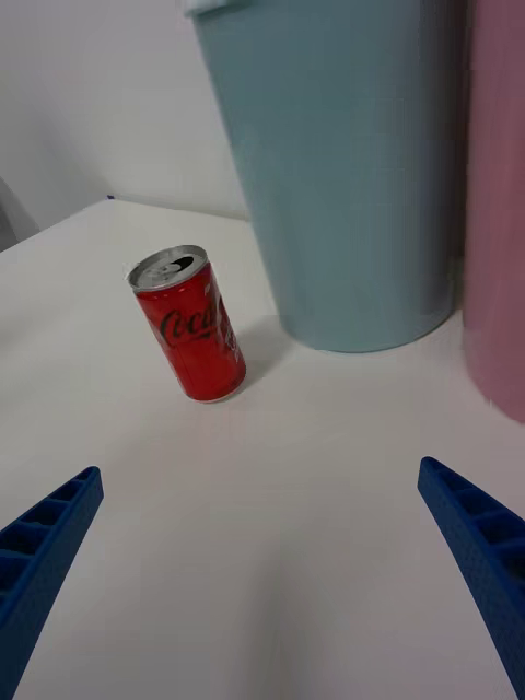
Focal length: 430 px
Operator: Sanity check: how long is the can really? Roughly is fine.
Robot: Around 11cm.
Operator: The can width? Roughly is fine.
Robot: Around 5cm.
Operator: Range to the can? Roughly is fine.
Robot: Around 27cm.
